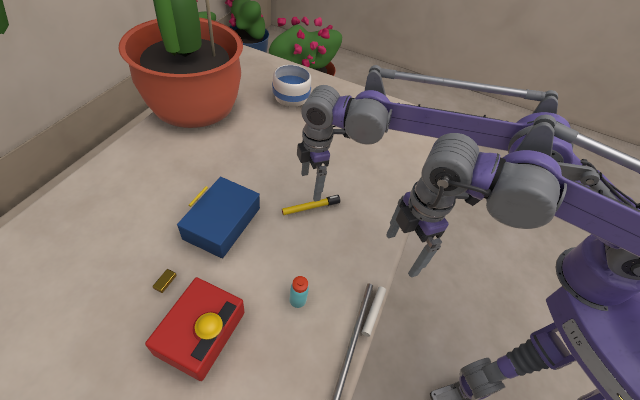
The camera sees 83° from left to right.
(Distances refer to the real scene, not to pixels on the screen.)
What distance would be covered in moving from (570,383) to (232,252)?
157.5 cm

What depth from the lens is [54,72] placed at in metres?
1.645

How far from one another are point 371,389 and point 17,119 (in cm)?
188.2

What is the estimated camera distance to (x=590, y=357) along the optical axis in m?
0.817

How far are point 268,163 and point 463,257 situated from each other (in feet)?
4.159

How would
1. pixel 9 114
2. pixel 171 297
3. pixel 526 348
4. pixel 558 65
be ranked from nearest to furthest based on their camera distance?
pixel 171 297, pixel 526 348, pixel 9 114, pixel 558 65

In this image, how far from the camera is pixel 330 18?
3014 millimetres

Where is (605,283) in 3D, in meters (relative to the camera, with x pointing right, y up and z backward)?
(0.619, -0.181, -0.785)

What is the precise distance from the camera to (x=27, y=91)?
1568mm

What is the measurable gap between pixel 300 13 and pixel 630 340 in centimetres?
310.0

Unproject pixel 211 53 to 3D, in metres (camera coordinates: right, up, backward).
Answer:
(-0.343, 0.463, -1.146)

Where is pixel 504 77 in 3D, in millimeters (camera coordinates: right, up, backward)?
(1410, 936, -2769)

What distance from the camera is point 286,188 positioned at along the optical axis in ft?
3.459

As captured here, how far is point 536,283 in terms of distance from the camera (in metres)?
1.842

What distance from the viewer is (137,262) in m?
0.856

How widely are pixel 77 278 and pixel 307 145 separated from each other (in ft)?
1.959

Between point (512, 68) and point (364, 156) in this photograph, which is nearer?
point (364, 156)

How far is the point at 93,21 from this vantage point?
5.650 feet

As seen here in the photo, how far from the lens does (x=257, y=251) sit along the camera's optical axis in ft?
2.988

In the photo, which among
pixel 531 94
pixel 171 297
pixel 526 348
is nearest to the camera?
pixel 531 94

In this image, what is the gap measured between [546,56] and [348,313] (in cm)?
263.8

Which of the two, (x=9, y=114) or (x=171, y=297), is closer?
(x=171, y=297)

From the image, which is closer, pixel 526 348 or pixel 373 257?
pixel 373 257
